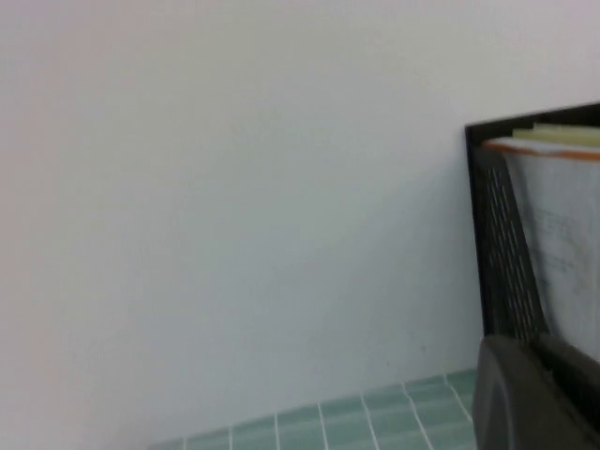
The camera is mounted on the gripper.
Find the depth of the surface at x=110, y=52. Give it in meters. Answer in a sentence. The surface at x=110, y=52 has a depth from the camera of 0.507 metres.
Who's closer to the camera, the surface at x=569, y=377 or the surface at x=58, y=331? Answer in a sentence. Looking at the surface at x=569, y=377 and the surface at x=58, y=331, the camera sits closer to the surface at x=569, y=377.
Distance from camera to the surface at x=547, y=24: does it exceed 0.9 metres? nope
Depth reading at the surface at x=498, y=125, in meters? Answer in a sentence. The camera sees the surface at x=498, y=125 at a depth of 0.546 metres.
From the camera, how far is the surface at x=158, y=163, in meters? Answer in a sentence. The photo places the surface at x=158, y=163 at a depth of 0.535 metres.
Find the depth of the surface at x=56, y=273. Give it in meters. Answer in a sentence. The surface at x=56, y=273 is at a depth of 0.554 metres.
